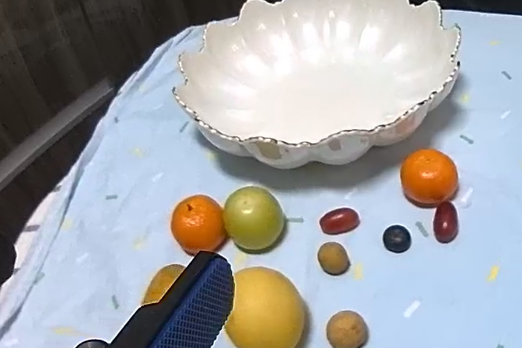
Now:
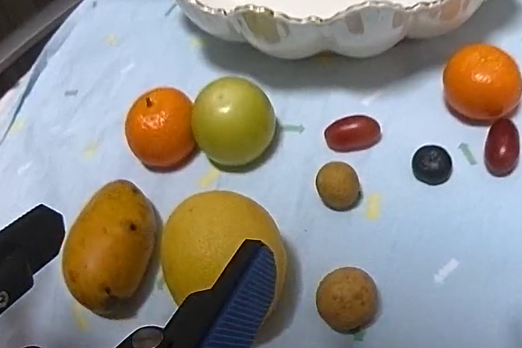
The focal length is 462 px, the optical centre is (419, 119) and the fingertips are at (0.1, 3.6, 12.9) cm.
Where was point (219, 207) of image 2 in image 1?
[259, 278]
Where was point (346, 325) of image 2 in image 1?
out of view
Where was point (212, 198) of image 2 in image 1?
[250, 273]
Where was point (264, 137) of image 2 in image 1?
[278, 228]
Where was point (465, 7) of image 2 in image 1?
[412, 123]
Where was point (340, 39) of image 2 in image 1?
[324, 154]
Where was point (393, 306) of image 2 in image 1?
[378, 333]
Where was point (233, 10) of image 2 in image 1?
[246, 139]
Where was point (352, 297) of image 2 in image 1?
[349, 328]
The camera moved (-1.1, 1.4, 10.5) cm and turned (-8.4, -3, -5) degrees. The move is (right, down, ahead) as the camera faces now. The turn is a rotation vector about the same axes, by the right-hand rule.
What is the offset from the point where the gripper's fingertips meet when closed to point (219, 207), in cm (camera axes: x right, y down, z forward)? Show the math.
Same point in image 1: (259, 278)
Lens distortion: too large to triangulate
Estimated depth ≈ 17.0 cm
Right of the camera ≈ -8.0 cm
Down from the camera ≈ 3.5 cm
Offset = (right, down, depth) − fingertips = (-8.0, 3.5, 17.0) − (0.1, 3.6, 12.9) = (-8.1, -0.1, 4.1) cm
Would closing now pinch that exact spot? no
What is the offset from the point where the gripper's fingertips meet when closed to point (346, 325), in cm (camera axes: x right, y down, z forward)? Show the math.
Same point in image 1: out of view, so can't triangulate
Estimated depth ≈ 17.4 cm
Right of the camera ≈ -3.0 cm
Down from the camera ≈ 8.4 cm
Offset = (right, down, depth) − fingertips = (-3.0, 8.4, 17.4) − (0.1, 3.6, 12.9) = (-3.1, 4.8, 4.5) cm
Would closing now pinch that exact spot? no
